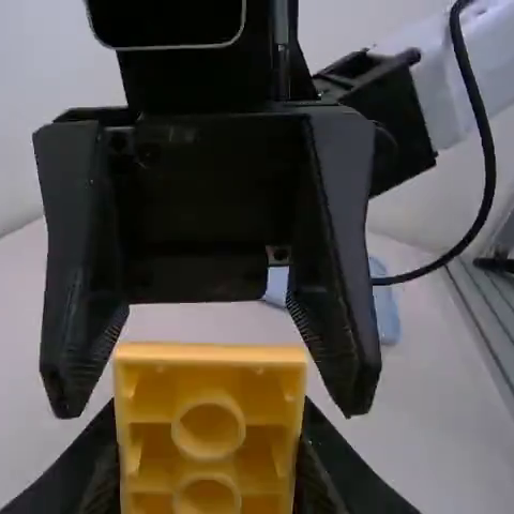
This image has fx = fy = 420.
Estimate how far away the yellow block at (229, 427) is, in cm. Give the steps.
Physical size: about 3.2 cm
Edges: (116, 427), (301, 427)
Apparent size = 301 - 116 = 185 px
Distance from the camera = focal length * physical size / apparent size = 420 * 3.2 / 185 = 7.3 cm
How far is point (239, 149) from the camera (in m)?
0.131
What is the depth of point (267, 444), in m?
0.073
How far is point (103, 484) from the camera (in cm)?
6.4
